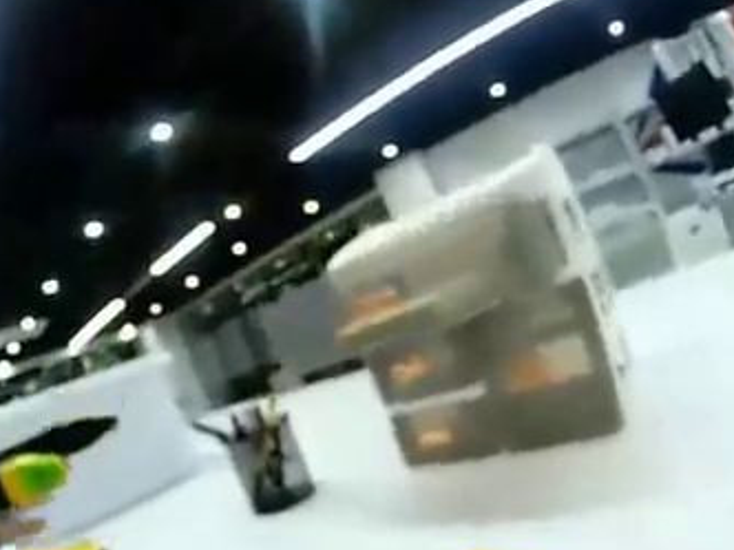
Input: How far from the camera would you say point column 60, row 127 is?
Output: Looks like 260.3 centimetres.
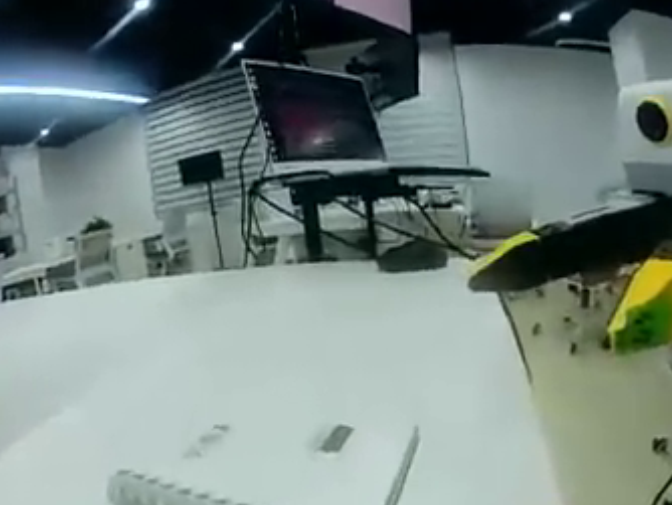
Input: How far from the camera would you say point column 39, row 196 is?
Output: Looks like 482.6 centimetres.
